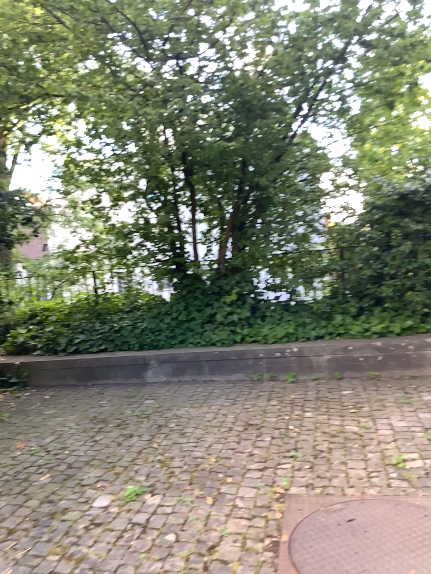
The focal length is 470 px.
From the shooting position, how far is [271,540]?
7.17 feet

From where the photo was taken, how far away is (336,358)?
4.73 metres

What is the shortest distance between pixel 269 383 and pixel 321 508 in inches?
89.8

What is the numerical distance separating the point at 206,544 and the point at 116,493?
744mm

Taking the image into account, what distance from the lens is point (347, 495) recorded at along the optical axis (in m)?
2.53

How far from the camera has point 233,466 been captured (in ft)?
9.78

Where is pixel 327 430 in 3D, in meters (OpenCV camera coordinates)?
(0.82, 1.08, 3.42)

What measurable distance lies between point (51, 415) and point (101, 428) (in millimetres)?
665

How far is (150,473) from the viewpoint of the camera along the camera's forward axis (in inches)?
116

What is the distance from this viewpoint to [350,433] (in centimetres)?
334

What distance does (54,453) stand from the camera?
11.0ft

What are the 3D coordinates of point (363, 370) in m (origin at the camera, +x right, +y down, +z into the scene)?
(1.43, 0.86, 4.55)

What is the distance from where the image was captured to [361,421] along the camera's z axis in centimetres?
351

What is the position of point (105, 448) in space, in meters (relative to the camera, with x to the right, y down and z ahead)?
(-0.78, 1.20, 3.38)

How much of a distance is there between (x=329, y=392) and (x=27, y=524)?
271 centimetres

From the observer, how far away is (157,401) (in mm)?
4363
